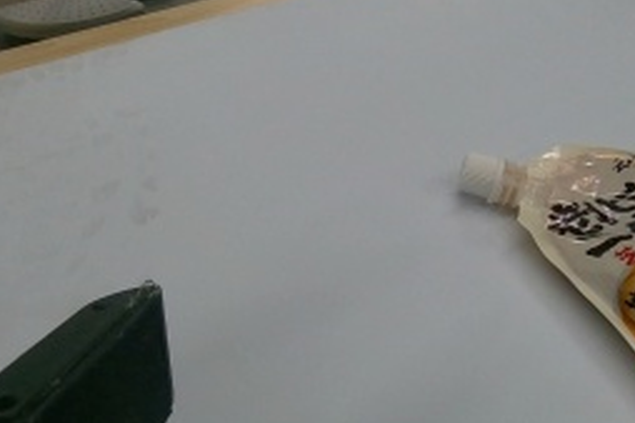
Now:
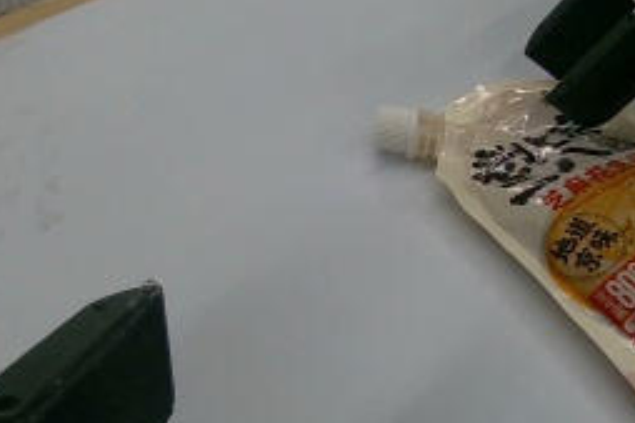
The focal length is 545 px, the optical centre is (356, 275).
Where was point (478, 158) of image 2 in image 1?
[554, 212]
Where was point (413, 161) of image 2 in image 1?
[492, 206]
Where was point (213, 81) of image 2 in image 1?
[304, 110]
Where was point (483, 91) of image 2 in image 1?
[559, 151]
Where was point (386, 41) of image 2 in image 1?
[465, 96]
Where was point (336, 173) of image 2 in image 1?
[419, 208]
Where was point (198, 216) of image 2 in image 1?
[289, 229]
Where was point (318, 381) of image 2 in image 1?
[402, 392]
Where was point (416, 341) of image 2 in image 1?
[494, 367]
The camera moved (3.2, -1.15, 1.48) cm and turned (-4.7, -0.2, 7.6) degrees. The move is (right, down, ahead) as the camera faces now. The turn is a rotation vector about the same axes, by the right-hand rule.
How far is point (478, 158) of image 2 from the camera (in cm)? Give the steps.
Match in image 1: (554, 212)
Lens distortion: small
With the camera's turn undone = (554, 212) rotated by (4.7, 0.2, -7.6) degrees = (546, 140)
Disparity in x = 546 - 478 = 68 px
Pixels from centre = 546 - 356 = 190 px
Depth = (focal length * move right - pixels from centre * move ahead) / disparity = (545 * 3.2 - 190 * 1.48) / 68 = (1744 - 281.2) / 68 = 1462.8 / 68 = 21.5 cm
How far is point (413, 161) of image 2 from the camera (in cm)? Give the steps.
Match in image 1: (492, 206)
Lens distortion: small
With the camera's turn undone = (492, 206) rotated by (4.7, 0.2, -7.6) degrees = (483, 142)
Disparity in x = 483 - 413 = 70 px
Pixels from centre = 483 - 356 = 127 px
Depth = (focal length * move right - pixels from centre * move ahead) / disparity = (545 * 3.2 - 127 * 1.48) / 70 = (1744 - 187.96) / 70 = 1556.04 / 70 = 22.2 cm
